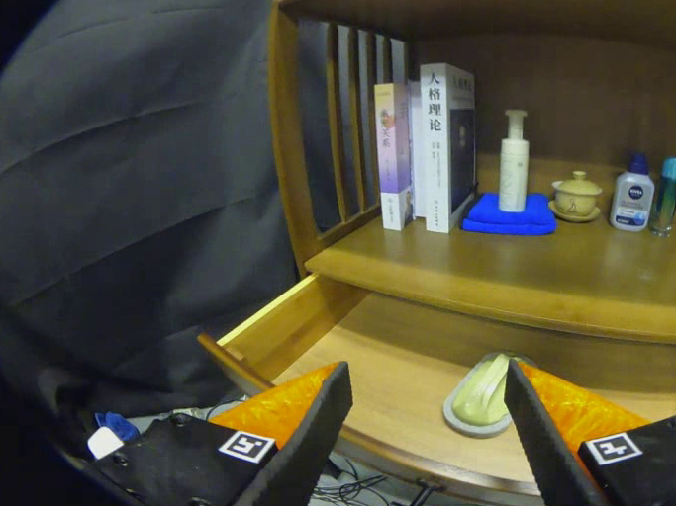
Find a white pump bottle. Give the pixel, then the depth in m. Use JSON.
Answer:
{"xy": [514, 163], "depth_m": 0.391}

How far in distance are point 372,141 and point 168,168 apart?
586 mm

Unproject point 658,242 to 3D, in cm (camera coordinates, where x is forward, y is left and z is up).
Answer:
(28.0, -42.7, 1.1)

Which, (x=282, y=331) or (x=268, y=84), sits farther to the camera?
(x=282, y=331)

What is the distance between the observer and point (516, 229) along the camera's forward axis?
1.235 feet

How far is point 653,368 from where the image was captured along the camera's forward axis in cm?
21.2

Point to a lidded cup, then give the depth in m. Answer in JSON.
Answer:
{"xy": [576, 197], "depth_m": 0.358}

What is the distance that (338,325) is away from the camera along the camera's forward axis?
44.3 centimetres

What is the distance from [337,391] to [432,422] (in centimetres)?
20.6

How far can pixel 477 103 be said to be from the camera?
0.460m

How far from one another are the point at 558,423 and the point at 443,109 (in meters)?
0.381

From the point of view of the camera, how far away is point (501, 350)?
1.084 feet

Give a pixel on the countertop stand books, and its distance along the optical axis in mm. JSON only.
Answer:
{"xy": [430, 148], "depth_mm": 373}

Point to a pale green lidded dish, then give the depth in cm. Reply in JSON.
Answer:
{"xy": [481, 395], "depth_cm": 25.0}

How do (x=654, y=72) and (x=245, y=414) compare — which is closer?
(x=245, y=414)

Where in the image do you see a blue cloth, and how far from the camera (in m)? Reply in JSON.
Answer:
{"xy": [509, 217], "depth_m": 0.383}

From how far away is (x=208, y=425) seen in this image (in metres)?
0.083

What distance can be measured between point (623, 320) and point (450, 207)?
27.4 centimetres

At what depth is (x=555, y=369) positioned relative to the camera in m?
0.276

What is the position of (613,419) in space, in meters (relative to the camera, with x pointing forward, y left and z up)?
(0.062, -0.081, -0.066)

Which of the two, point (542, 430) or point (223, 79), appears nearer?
point (542, 430)

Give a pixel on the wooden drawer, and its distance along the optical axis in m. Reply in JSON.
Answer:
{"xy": [390, 366], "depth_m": 0.357}

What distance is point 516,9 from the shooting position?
249mm
